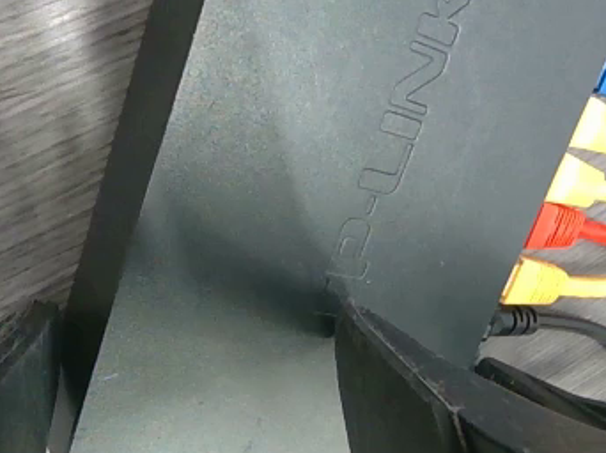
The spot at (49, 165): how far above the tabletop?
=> 0.0 centimetres
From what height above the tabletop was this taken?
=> 13.6 centimetres
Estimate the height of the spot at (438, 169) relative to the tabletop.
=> 2.4 centimetres
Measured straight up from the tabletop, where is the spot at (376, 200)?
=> 2.4 centimetres
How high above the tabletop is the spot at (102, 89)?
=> 0.0 centimetres
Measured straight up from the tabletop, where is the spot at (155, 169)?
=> 2.2 centimetres
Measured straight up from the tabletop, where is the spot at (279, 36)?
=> 2.3 centimetres
